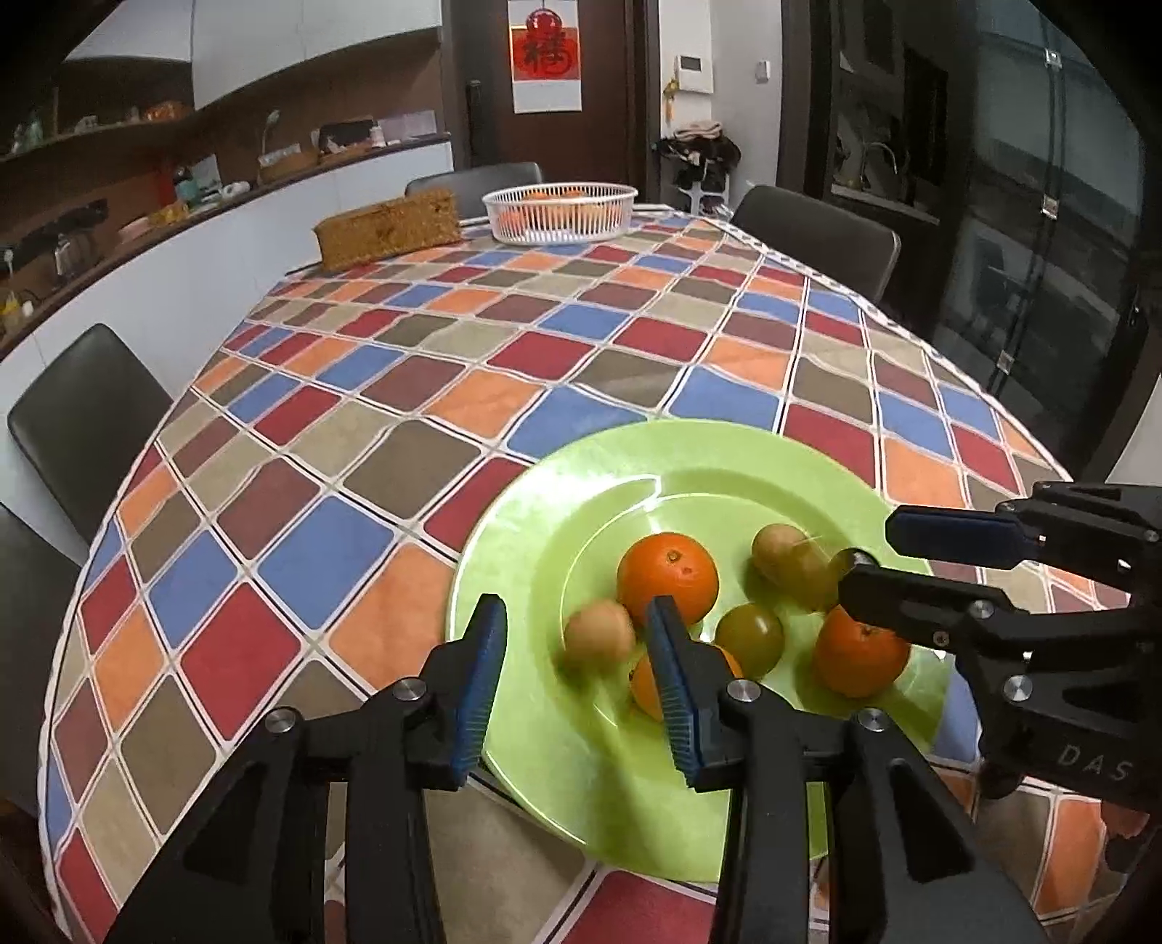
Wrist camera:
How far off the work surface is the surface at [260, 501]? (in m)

0.00 meters

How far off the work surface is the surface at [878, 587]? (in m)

0.07 meters

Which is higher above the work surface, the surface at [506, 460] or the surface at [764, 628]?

the surface at [764, 628]

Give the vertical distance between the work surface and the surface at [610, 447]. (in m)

0.02 meters

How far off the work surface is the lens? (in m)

0.17 meters

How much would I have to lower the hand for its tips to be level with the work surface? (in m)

0.05 meters

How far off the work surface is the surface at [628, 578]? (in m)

0.03 meters

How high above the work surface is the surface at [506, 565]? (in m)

0.02 meters

